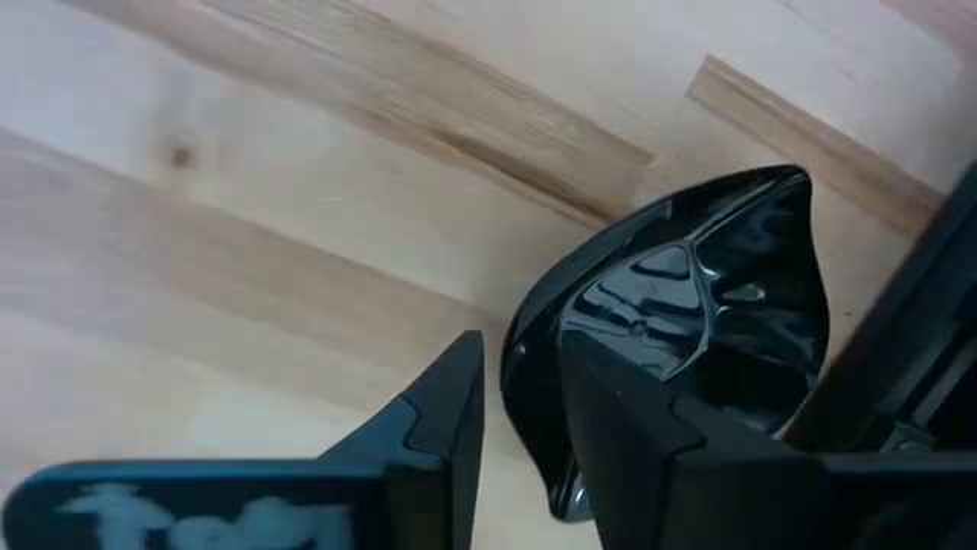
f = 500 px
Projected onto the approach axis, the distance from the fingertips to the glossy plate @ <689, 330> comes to 1 cm.
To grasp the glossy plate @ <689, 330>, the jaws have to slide right.
